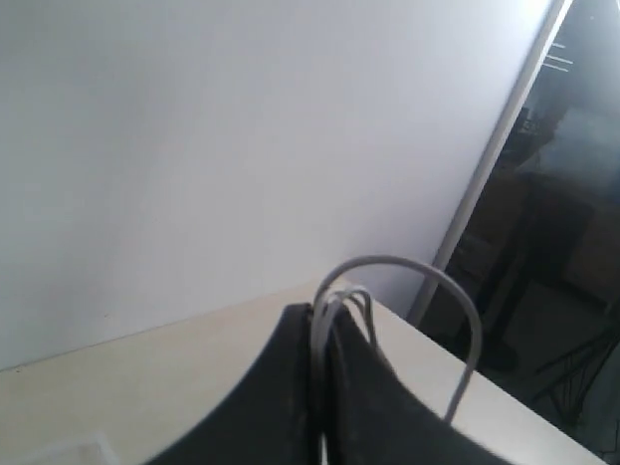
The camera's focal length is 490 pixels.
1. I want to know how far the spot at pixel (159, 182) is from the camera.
Close to 0.607 metres.
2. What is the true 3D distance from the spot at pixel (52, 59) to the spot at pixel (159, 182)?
Around 0.191 metres, point to point.
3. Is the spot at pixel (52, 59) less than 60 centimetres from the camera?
Yes.
